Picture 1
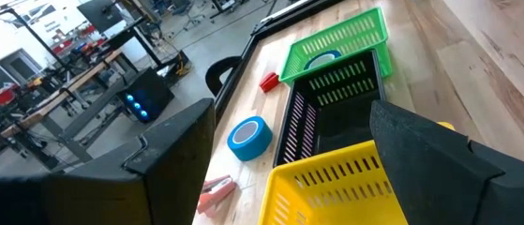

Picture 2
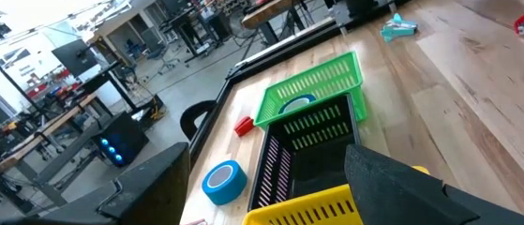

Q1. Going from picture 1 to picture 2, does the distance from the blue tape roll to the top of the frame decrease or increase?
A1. increase

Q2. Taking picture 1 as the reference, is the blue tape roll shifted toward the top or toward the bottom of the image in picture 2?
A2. toward the bottom

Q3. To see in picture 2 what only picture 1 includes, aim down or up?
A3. down

